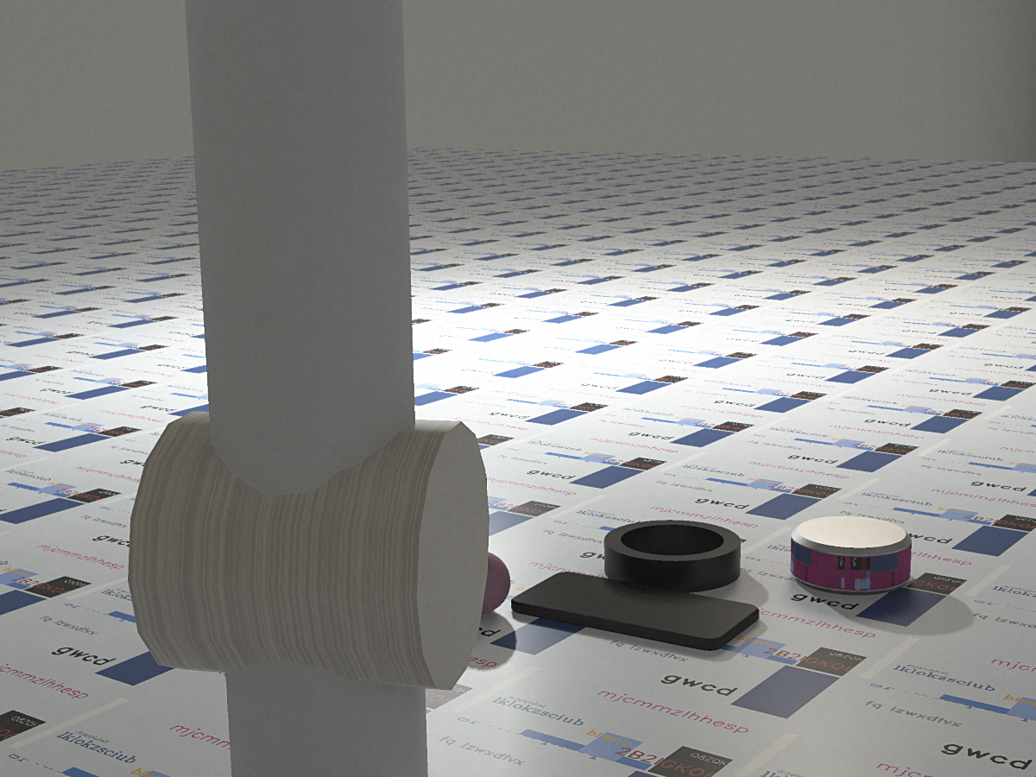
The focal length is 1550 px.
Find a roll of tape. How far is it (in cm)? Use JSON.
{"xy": [674, 543], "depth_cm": 118.5}
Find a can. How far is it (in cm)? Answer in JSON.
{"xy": [850, 555], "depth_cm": 108.1}
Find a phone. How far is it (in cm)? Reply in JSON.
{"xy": [637, 610], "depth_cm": 104.4}
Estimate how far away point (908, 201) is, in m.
4.002
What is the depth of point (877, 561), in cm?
108.2
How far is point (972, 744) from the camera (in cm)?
85.2
